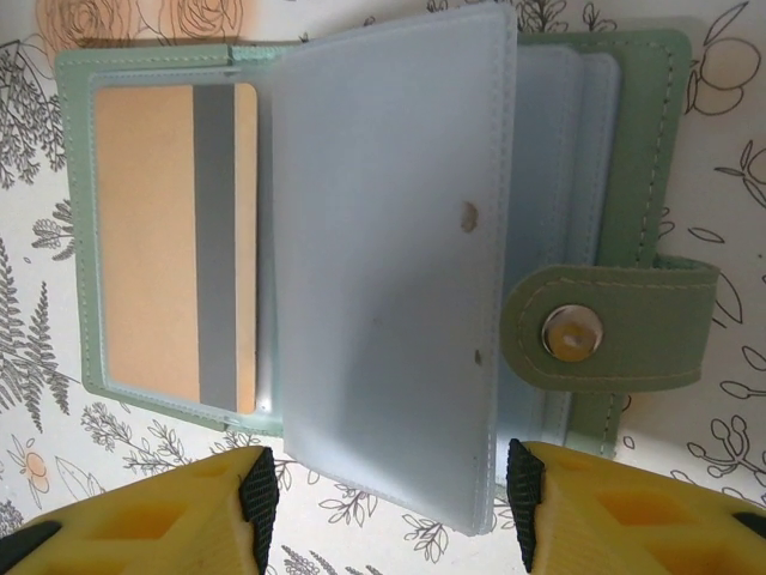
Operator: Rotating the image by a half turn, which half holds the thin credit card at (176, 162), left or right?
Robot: Right.
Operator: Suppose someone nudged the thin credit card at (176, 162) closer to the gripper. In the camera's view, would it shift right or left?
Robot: Right.
